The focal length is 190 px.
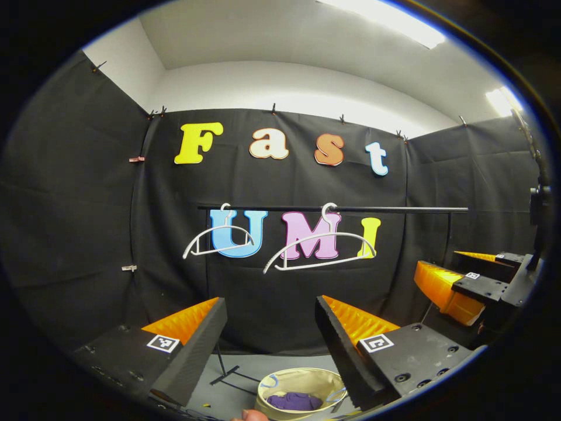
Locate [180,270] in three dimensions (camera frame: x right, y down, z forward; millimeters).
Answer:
(-584, 401, 936)

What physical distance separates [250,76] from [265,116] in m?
0.907

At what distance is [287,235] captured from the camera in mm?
1025

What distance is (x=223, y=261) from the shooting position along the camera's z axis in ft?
3.187

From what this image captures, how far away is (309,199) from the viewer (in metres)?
1.073

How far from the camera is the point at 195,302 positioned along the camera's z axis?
950mm

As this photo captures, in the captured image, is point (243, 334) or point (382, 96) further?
point (382, 96)

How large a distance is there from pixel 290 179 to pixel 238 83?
1.324 meters

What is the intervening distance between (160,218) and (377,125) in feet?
5.826

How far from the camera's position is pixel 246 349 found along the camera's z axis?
954mm

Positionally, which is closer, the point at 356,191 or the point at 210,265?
the point at 210,265

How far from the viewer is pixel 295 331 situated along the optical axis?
0.998 m

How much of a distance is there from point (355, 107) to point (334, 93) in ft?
0.852

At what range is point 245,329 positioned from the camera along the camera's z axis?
0.952 m

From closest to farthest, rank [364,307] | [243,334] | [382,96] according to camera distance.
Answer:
[243,334]
[364,307]
[382,96]

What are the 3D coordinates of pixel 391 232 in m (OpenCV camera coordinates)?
(0.771, 0.167, 1.120)

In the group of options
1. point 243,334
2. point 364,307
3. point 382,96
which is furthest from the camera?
point 382,96

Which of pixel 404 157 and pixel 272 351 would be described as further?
pixel 404 157

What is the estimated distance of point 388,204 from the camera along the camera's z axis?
3.674 feet

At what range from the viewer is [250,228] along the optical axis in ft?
3.277

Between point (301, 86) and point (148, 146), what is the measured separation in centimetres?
151.9

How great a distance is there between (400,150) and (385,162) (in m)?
0.227

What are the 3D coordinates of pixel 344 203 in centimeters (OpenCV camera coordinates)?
(39.3, -4.8, 109.8)
